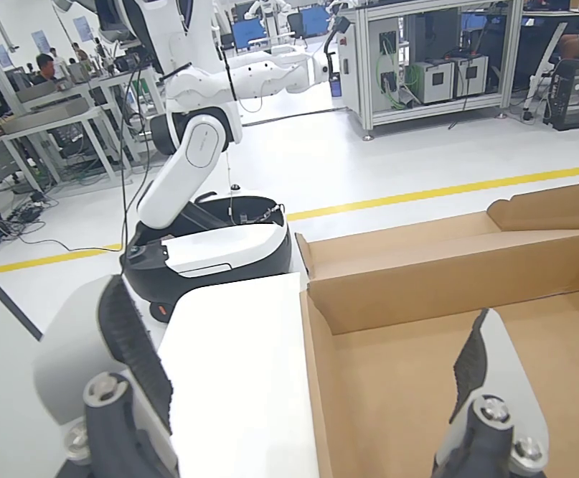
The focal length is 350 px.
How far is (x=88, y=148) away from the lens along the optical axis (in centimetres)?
383.5

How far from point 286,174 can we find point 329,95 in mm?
2101

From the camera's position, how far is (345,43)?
3.05 meters

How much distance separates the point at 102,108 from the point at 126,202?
97.4 centimetres

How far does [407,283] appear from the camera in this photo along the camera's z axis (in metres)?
0.35

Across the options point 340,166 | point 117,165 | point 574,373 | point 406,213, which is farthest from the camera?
point 117,165

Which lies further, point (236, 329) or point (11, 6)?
point (11, 6)

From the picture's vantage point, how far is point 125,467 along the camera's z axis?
0.203 feet

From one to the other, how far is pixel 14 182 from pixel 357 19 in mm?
4041

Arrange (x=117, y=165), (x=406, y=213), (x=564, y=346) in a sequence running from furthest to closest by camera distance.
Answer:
(x=117, y=165) > (x=406, y=213) > (x=564, y=346)

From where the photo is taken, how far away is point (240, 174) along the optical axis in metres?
2.88

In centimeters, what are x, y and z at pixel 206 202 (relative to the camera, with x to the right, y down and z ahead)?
(-39.1, -16.7, 166.9)

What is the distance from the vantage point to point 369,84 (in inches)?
114.73

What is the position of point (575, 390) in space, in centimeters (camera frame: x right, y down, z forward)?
(23.7, 12.3, 25.2)

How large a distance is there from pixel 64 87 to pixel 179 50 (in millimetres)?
3268

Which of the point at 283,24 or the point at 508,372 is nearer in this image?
the point at 508,372

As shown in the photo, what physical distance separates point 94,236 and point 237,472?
2628mm

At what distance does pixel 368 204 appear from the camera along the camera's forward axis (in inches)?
83.05

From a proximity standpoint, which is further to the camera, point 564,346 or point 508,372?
point 564,346

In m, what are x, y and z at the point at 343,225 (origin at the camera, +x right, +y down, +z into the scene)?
(0.306, -0.073, 1.974)

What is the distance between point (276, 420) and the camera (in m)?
0.29

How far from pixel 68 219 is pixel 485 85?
3.62 metres

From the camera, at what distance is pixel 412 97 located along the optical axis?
3.00 m
